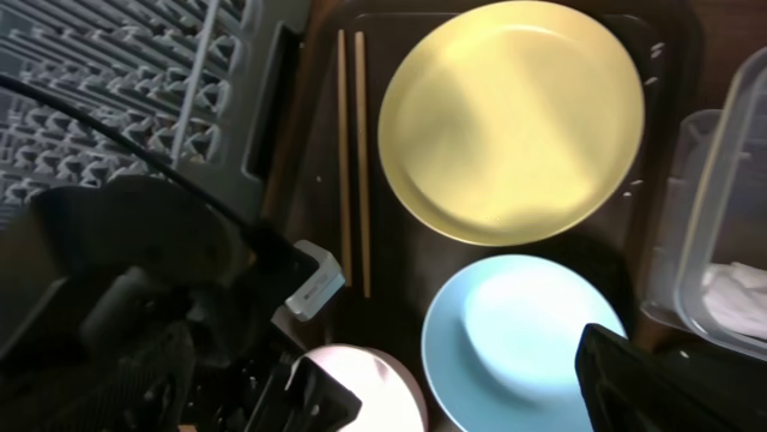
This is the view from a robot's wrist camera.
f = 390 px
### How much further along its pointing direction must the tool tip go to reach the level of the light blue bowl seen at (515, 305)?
~0.154 meters

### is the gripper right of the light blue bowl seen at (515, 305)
Nope

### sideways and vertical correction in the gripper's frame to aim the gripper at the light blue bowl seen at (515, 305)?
0.096 meters right, 0.103 meters down

